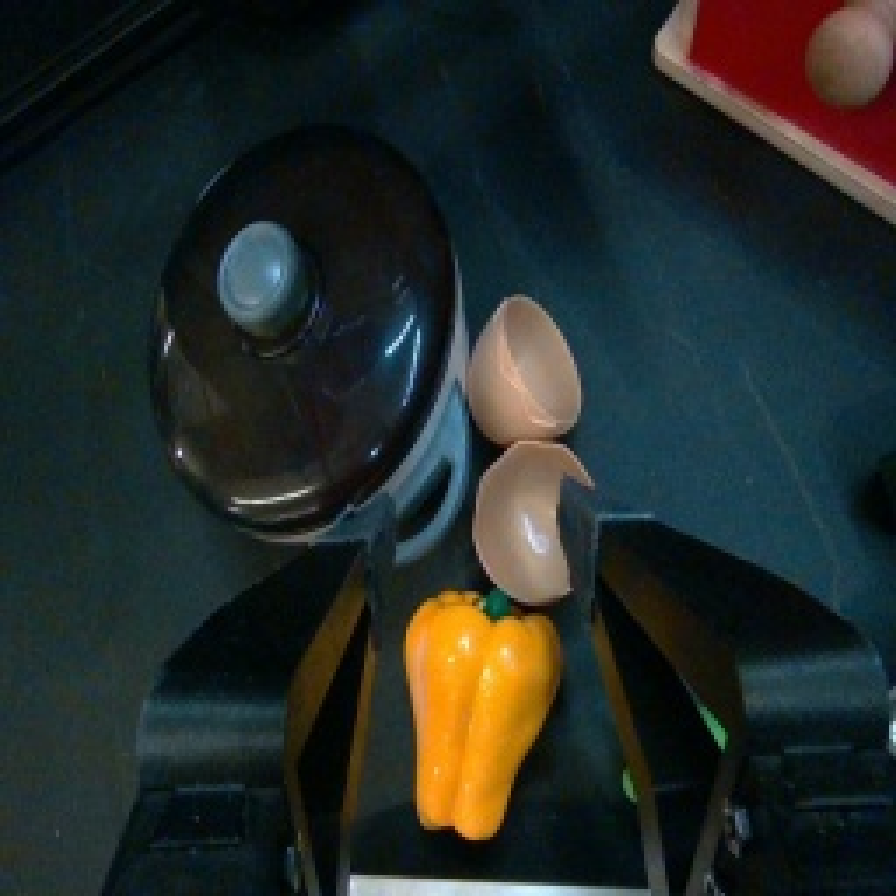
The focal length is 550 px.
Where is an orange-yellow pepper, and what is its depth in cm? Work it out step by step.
Position in the image: (484, 687)
Endpoints: (414, 715), (544, 715)
Size in pixels = 544 − 414 = 130 px
Real size ≈ 4.1 cm
Depth = focal length × real size ÷ size in pixels = 550 × 4.1 ÷ 130 = 17.3 cm
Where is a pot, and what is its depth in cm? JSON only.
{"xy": [309, 351], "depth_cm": 17.3}
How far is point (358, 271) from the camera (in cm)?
17.7
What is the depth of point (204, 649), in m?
0.082
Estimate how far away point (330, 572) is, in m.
0.103
